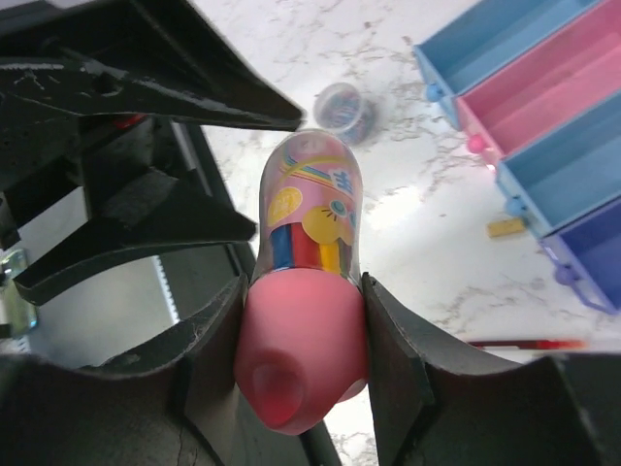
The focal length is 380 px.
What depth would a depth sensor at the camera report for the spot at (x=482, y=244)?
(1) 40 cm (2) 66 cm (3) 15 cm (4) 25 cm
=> (1) 40 cm
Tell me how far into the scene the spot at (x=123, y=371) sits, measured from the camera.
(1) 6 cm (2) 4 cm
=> (1) 6 cm
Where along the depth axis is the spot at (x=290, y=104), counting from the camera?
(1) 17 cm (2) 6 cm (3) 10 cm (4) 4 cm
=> (1) 17 cm
